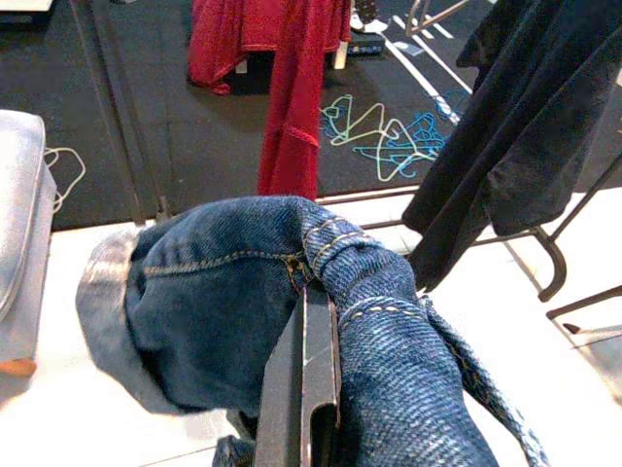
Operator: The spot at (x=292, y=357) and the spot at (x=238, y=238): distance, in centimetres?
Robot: 6.3 centimetres
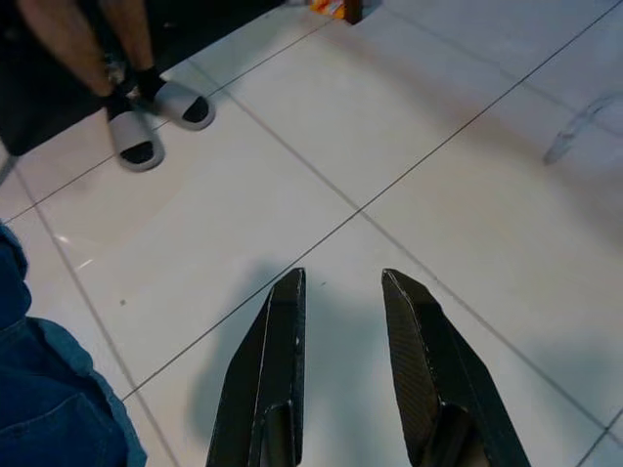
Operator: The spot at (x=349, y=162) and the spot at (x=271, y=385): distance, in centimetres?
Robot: 88.5 centimetres
